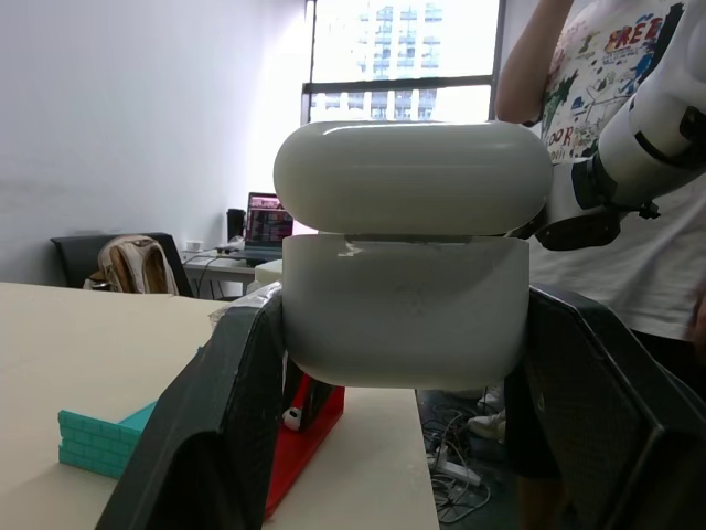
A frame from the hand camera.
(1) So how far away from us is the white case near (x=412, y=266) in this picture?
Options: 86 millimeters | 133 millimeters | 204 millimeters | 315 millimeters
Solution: 86 millimeters
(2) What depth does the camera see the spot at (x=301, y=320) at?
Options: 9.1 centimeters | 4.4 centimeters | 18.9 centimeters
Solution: 9.1 centimeters
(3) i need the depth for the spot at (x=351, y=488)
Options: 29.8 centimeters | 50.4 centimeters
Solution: 29.8 centimeters
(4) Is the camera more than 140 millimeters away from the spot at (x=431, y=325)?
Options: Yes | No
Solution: No
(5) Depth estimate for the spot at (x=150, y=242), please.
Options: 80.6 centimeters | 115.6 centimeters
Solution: 115.6 centimeters
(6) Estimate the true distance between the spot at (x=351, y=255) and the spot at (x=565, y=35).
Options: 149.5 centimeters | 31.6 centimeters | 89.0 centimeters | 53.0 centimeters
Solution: 89.0 centimeters
